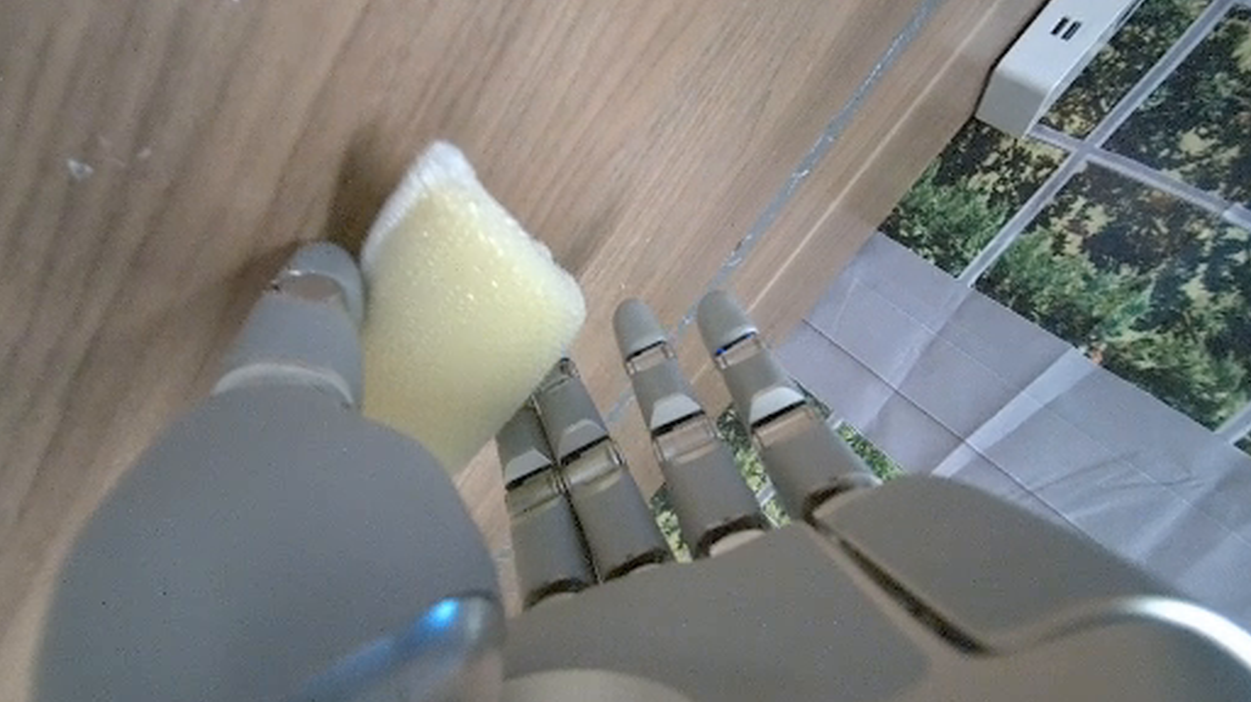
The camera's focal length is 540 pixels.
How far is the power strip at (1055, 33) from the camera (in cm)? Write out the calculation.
Physical span ≈ 4.7 cm
Edge pixels: (1037, 18), (1087, 61)
Span in pixels = √((1087 − 1037)² + (61 − 18)²) = 66 px
Distance = focal length × physical span / span in pixels = 540 × 4.7 / 66 = 38.5 cm
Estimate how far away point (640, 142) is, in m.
0.194
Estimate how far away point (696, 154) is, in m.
0.223
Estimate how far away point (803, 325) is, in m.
0.553
